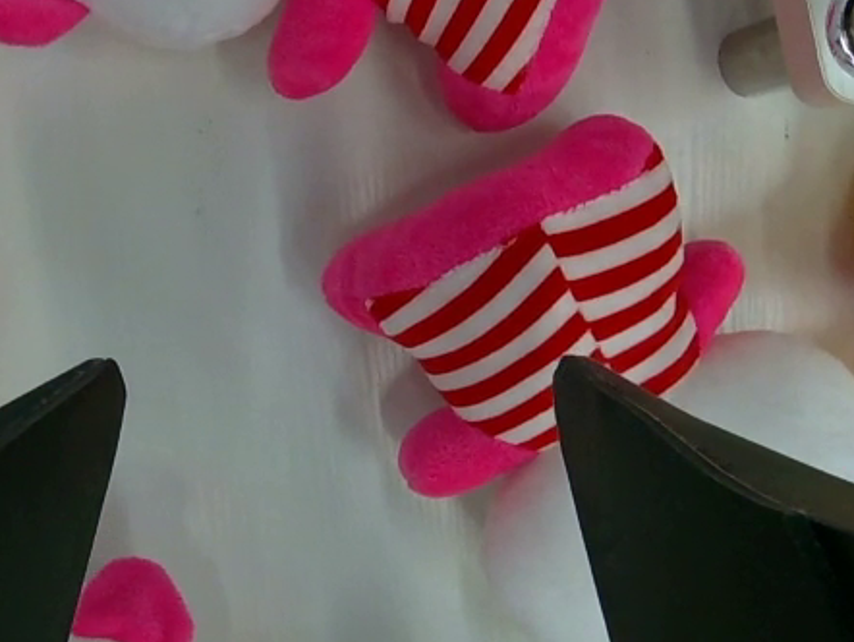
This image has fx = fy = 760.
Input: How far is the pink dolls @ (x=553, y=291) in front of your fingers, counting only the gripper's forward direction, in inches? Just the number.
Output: 1.7
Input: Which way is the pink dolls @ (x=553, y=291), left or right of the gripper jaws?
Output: right
